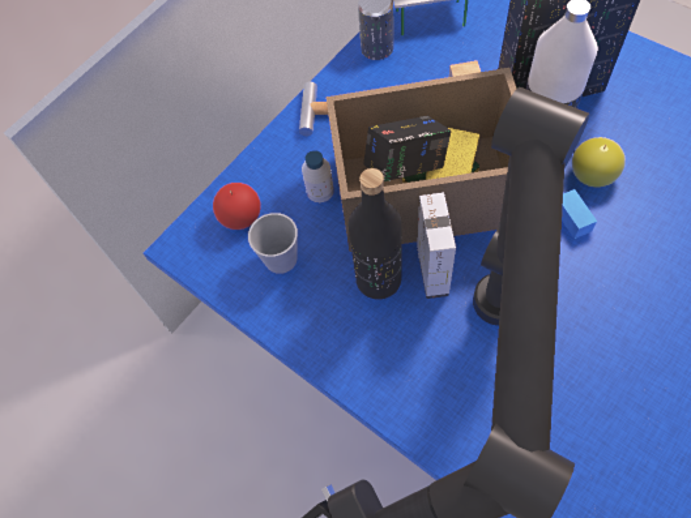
Q1. For this image, determine the depth of the spot at (107, 221).
1) 86.6 in
2) 132.8 in
3) 56.4 in
4) 36.8 in
A1. 3) 56.4 in

Q2. the depth at the bottle near (375, 239)?
1) 37.6 in
2) 10.6 in
3) 5.6 in
4) 20.0 in
A2. 1) 37.6 in

Q3. Can you tell if the spot at (166, 231) is closer to the camera than the spot at (525, 4)?
1) Yes
2) No
A3. 2) No

Q4. The box near (406, 148) is how far from the spot at (107, 221)?
1) 28.0 in
2) 46.1 in
A4. 1) 28.0 in

Q5. Is the camera more than 18 in away from the box near (406, 148)?
1) Yes
2) No
A5. 1) Yes

Q6. Depth estimate for the spot at (605, 360), please.
1) 9.5 in
2) 19.9 in
3) 41.5 in
A6. 3) 41.5 in

Q7. Depth to the spot at (520, 75), please.
1) 65.8 in
2) 93.2 in
3) 46.5 in
4) 131.8 in
A7. 3) 46.5 in

Q8. If I'm looking through this camera, how far away is the spot at (447, 295)?
1) 44.0 in
2) 22.1 in
A8. 1) 44.0 in

